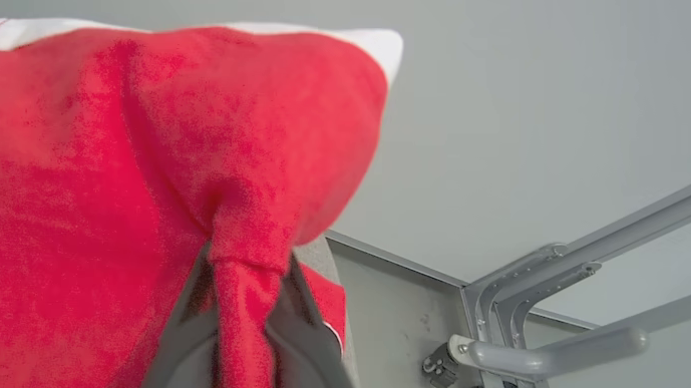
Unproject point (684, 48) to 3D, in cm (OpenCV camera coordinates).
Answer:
(35.5, -15.3, 59.7)

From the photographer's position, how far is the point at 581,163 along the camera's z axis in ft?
2.449

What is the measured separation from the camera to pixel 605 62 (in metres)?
0.609

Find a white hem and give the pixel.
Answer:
(32, 33)

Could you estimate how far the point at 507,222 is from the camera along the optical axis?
0.834 m

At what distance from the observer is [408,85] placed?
1.955ft

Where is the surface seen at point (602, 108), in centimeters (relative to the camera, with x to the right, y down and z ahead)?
(30.6, -10.3, 66.8)

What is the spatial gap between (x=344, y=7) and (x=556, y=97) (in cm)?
29.2

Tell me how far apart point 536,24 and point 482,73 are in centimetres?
7.0

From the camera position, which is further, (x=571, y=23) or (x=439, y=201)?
(x=439, y=201)

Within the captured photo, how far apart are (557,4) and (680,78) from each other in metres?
0.200

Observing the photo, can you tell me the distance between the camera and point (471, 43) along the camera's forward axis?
22.22 inches

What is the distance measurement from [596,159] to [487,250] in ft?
0.700

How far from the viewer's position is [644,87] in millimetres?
644

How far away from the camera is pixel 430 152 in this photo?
685 mm

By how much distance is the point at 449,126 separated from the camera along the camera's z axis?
0.656 meters
